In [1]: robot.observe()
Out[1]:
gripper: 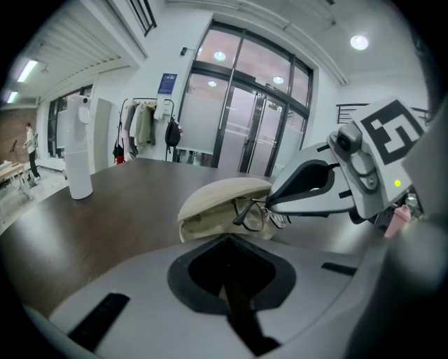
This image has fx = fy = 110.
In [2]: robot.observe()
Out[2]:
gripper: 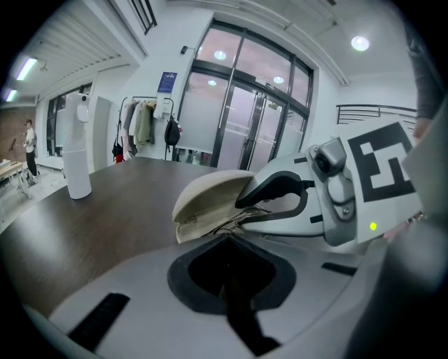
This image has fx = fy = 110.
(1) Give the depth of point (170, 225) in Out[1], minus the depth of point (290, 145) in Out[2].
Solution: -2.54 m
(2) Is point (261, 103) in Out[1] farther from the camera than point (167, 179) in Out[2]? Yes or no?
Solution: yes
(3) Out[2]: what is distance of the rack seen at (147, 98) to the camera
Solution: 1.30 m
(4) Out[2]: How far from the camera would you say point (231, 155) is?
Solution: 2.48 m
